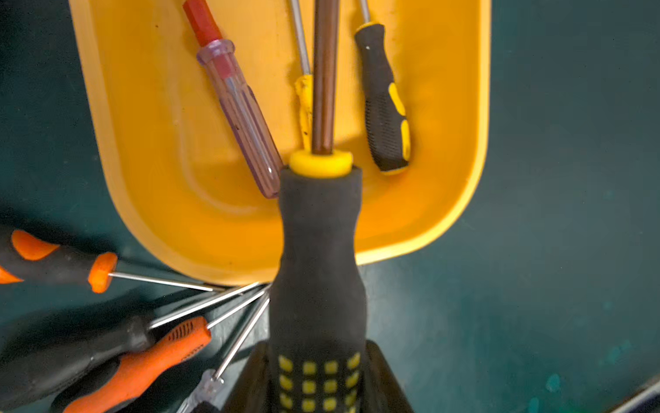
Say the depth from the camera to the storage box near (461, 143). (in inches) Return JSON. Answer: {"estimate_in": 5.9}
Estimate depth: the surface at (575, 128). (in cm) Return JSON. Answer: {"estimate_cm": 24.6}
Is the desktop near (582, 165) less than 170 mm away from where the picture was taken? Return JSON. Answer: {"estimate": false}
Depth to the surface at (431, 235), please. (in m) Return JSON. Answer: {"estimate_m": 0.146}
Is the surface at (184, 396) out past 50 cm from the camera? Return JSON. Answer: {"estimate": false}
